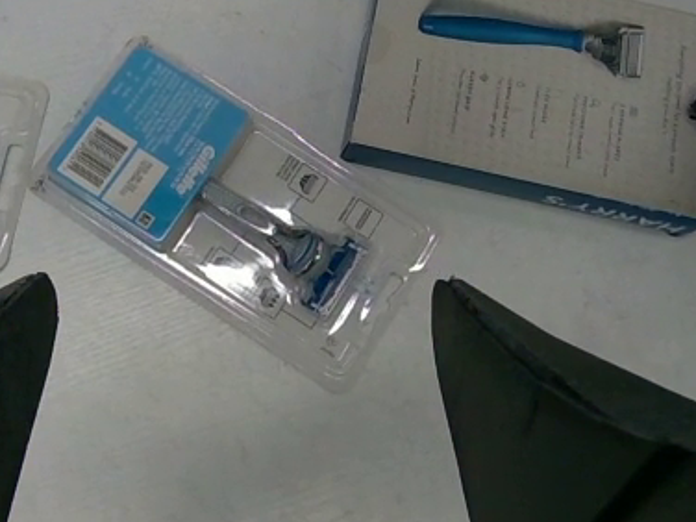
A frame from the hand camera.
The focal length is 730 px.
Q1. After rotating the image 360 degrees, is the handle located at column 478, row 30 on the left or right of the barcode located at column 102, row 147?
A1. right

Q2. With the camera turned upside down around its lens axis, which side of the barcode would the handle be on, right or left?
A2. left

